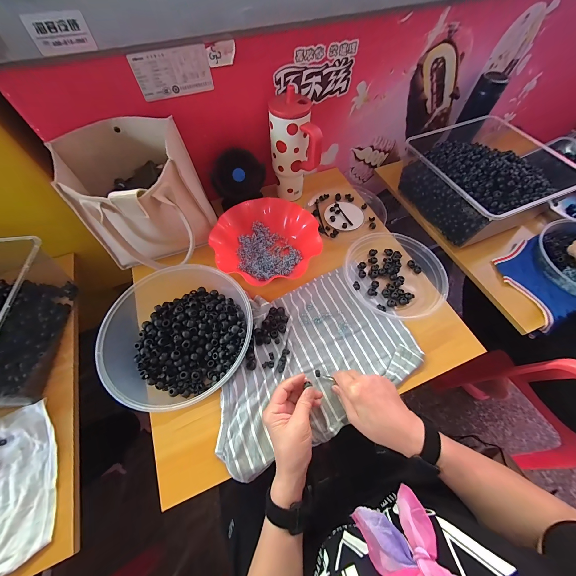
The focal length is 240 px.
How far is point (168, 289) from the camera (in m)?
0.37
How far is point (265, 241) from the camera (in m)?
0.51
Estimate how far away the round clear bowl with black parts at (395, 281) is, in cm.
51.5
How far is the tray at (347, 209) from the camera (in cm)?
62.9
